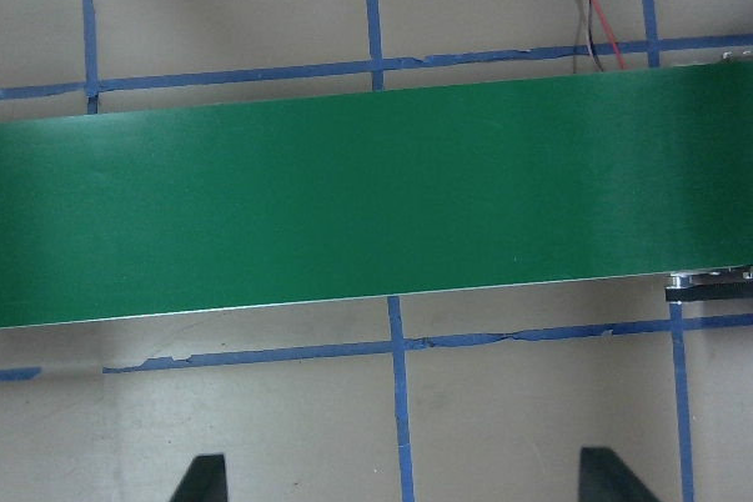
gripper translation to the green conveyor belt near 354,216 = left: 1.4 centimetres / up: 6.1 centimetres / forward: 26.3 centimetres
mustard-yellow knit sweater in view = no
